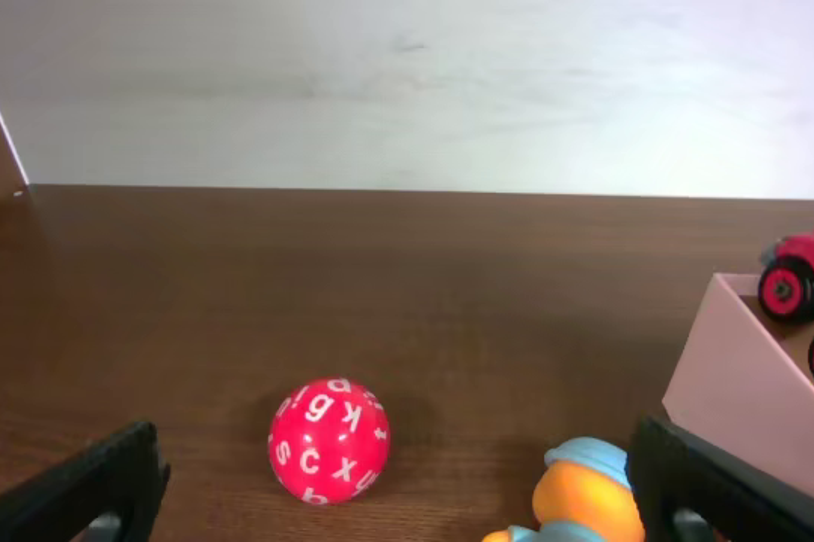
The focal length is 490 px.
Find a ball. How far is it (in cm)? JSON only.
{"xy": [330, 426], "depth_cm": 23.9}
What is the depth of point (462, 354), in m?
0.364
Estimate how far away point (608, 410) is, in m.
0.317
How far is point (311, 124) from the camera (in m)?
0.593
